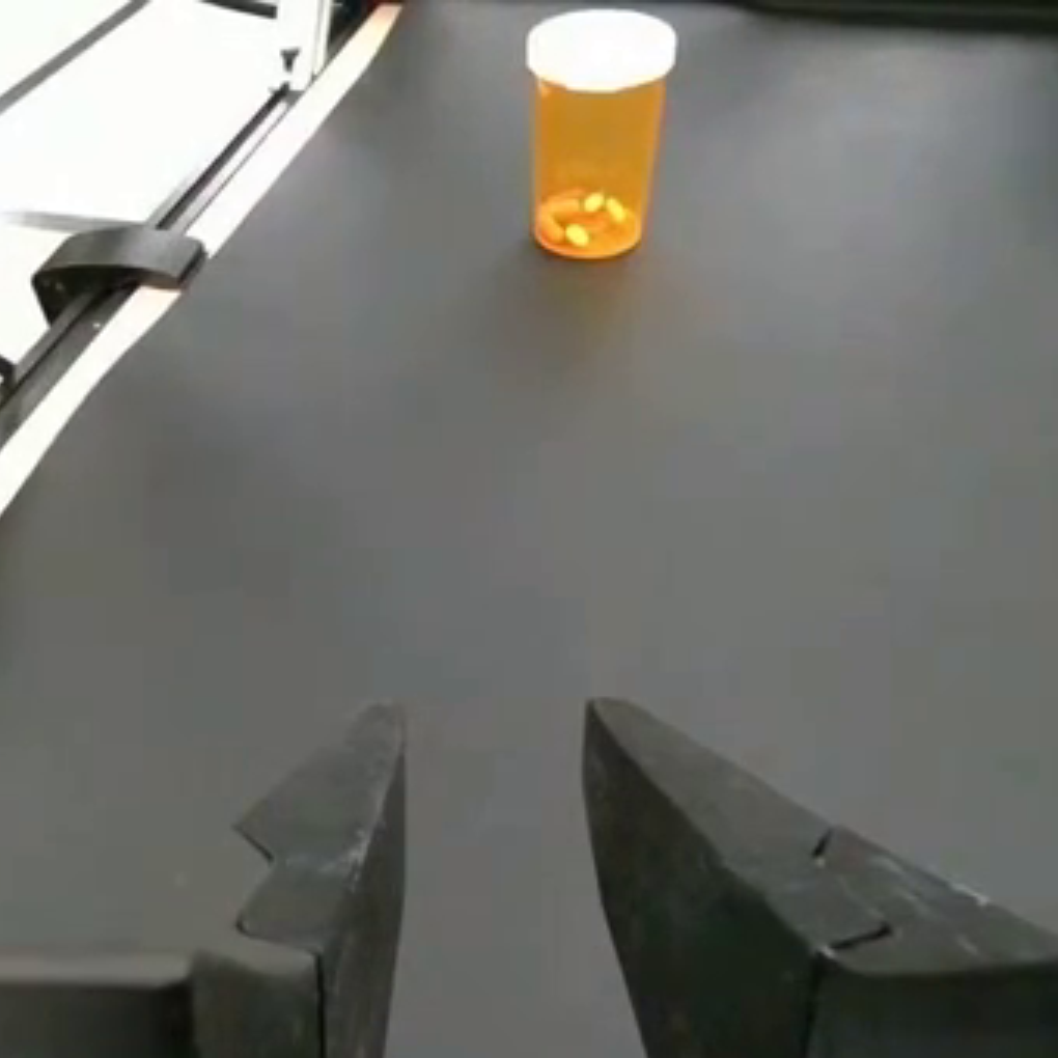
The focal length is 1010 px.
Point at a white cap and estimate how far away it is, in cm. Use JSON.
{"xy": [602, 48], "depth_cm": 31.0}
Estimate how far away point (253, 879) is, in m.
0.07
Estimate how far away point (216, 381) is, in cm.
31.6
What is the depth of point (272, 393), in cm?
30.9
